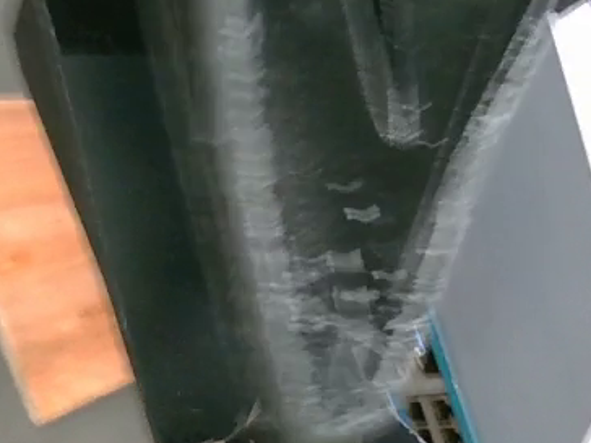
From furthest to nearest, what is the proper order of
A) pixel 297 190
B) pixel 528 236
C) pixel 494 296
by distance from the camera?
pixel 528 236 > pixel 494 296 > pixel 297 190

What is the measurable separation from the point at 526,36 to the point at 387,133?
26 millimetres

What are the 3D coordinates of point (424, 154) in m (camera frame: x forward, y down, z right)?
(0.072, -0.007, 0.015)

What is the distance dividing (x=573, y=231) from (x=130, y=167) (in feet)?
1.288

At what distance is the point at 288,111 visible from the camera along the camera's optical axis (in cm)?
6.5

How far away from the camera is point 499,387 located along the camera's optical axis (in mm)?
296

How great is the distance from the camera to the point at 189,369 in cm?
9.6

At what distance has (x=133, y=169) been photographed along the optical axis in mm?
100

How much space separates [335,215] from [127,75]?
0.053 m

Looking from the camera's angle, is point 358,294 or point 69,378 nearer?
point 358,294

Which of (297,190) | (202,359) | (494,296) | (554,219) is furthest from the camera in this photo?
(554,219)

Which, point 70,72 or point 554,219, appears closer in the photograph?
point 70,72

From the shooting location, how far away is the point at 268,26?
6.4 centimetres

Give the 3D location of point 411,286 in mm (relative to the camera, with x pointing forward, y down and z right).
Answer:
(70, 7, 13)

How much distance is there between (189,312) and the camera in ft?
0.324

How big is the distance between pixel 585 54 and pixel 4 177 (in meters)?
0.507

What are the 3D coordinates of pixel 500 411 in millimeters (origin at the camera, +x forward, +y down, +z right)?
(292, 91, 99)

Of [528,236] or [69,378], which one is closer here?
[528,236]

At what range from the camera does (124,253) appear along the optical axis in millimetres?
96

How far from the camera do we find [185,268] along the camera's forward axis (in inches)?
3.94

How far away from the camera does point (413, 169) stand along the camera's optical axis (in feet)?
0.233
